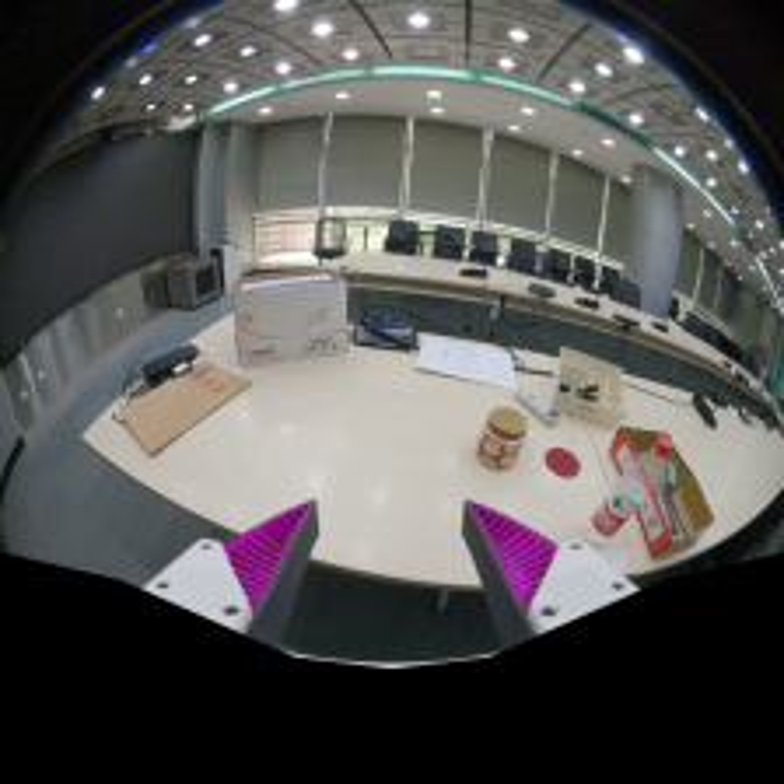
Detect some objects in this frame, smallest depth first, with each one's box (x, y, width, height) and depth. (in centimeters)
- clear plastic bottle: [588, 476, 60, 70], 34.2 cm
- brown paper envelope: [126, 368, 126, 87], 57.8 cm
- black electronic device: [144, 343, 56, 42], 70.9 cm
- white power strip: [514, 388, 46, 39], 72.8 cm
- white cardboard box: [234, 266, 116, 102], 75.2 cm
- beige box: [553, 346, 70, 81], 76.2 cm
- white paper sheet: [416, 332, 102, 56], 91.6 cm
- black office chair: [609, 280, 31, 28], 276.7 cm
- black office chair: [434, 224, 32, 35], 427.2 cm
- black office chair: [385, 220, 35, 36], 438.9 cm
- black office chair: [574, 256, 24, 34], 444.1 cm
- black office chair: [469, 231, 28, 35], 446.3 cm
- black office chair: [546, 248, 24, 36], 451.1 cm

